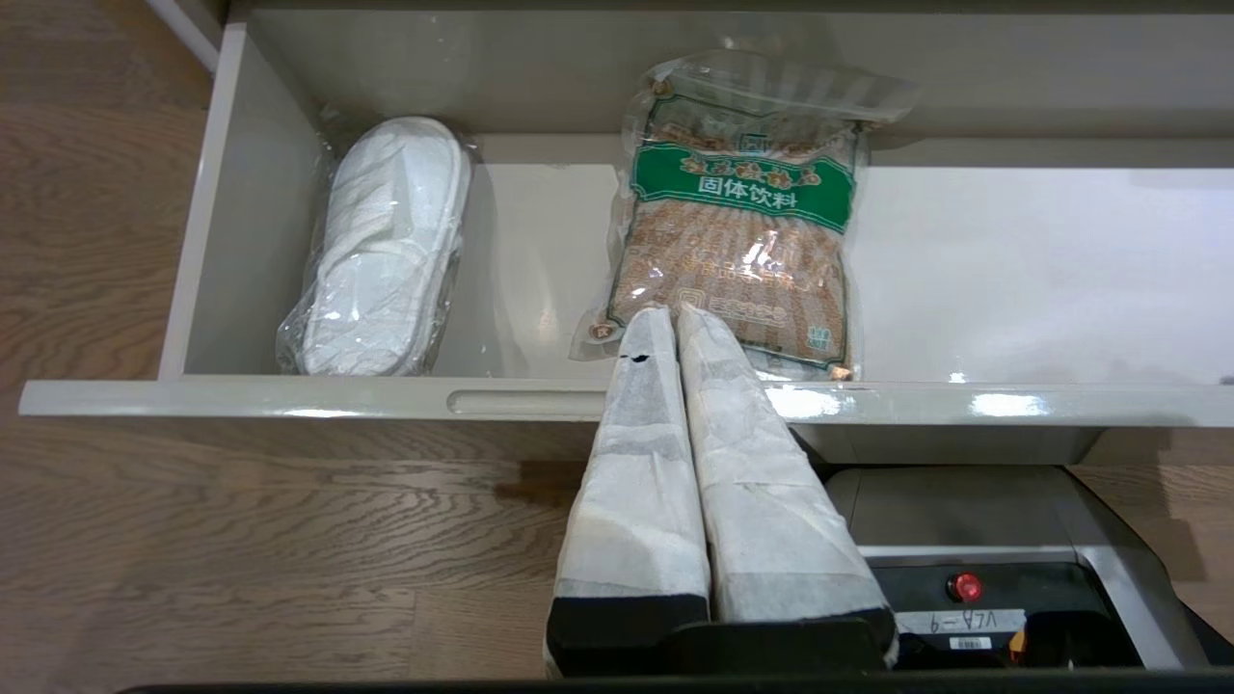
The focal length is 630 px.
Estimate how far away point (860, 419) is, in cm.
31.8
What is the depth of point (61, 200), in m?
1.022
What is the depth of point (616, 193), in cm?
58.0
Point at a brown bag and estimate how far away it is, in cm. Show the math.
Location: (738, 230)
Endpoints: (627, 179), (846, 229)
Span in pixels = √((846 − 627)² + (229 − 179)²) = 225 px
Physical span ≈ 19.1 cm
Depth = focal length × physical span / span in pixels = 630 × 19.1 / 225 = 53.5 cm
